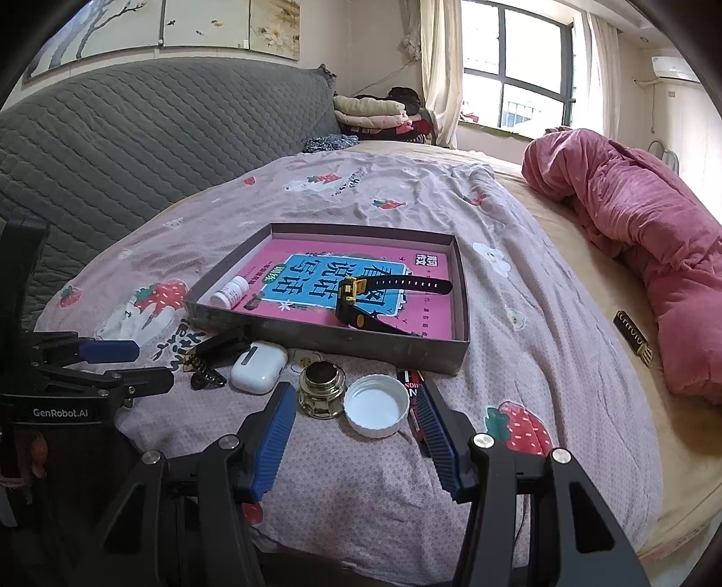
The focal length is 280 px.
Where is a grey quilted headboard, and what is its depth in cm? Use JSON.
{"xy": [194, 133], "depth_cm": 66.1}
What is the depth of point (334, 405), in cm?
21.0
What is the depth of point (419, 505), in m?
0.153
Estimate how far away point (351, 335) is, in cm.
23.4
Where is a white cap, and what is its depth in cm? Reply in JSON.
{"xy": [377, 402], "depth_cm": 21.6}
